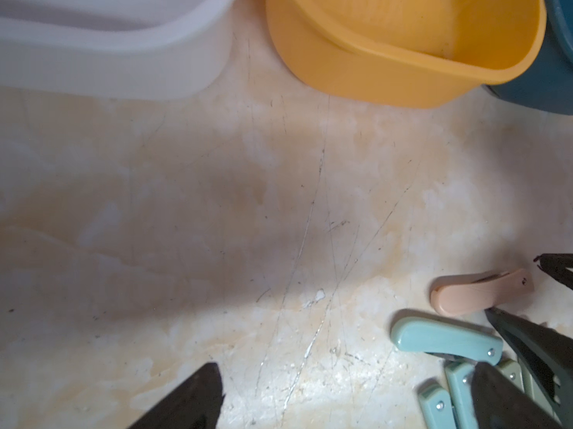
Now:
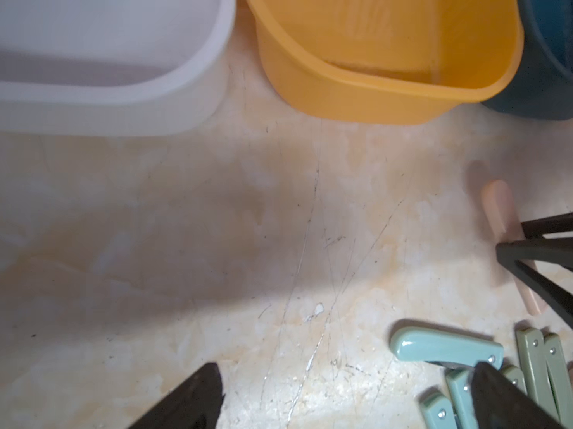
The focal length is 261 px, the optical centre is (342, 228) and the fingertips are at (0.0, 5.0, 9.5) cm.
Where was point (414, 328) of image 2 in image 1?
[415, 319]
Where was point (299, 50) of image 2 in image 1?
[314, 7]
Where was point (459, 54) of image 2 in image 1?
[478, 34]
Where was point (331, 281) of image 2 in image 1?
[333, 267]
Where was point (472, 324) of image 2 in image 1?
[473, 316]
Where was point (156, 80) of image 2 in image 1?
[152, 30]
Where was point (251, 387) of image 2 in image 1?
[247, 373]
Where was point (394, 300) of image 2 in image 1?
[396, 289]
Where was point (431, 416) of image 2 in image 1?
[429, 407]
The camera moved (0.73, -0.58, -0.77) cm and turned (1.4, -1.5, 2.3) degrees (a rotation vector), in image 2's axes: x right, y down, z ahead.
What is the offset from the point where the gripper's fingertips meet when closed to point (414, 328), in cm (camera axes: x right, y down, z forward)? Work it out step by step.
Same point in image 1: (415, 319)
Lens distortion: small
Corrected for the turn = (415, 319) rotated by (-1.4, 1.5, -2.3) degrees = (427, 324)
Parallax in x = 427 - 414 = 13 px
Pixels from centre = 427 - 342 = 85 px
Depth = (focal length * move right - pixels from centre * move ahead) / parallax = (261 * 0.73 - 85 * (-0.77)) / 13 = (190.53 - (-65.45)) / 13 = 255.98 / 13 = 19.7 cm
Right of the camera ≈ 5.4 cm
Down from the camera ≈ 7.1 cm
From the fingertips = (right, down, depth) - fingertips = (5.4, 7.1, 19.7) - (0.0, 5.0, 9.5) = (5.4, 2.1, 10.2) cm
Between the fingers? no
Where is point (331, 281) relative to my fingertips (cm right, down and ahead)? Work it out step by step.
Same point in image 1: (333, 267)
Lens distortion: small
Corrected for the turn = (333, 267) rotated by (-1.4, 1.5, -2.3) degrees = (342, 274)
Parallax in x = 342 - 331 = 11 px
Pixels from centre = 342 - 342 = 0 px
Depth = (focal length * move right - pixels from centre * move ahead) / parallax = (261 * 0.73 - 0 * (-0.77)) / 11 = (190.53 - 0) / 11 = 190.53 / 11 = 17.3 cm
Right of the camera ≈ -0.7 cm
Down from the camera ≈ 3.3 cm
From the fingertips = (right, down, depth) - fingertips = (-0.7, 3.3, 17.3) - (0.0, 5.0, 9.5) = (-0.7, -1.7, 7.8) cm
Between the fingers? no
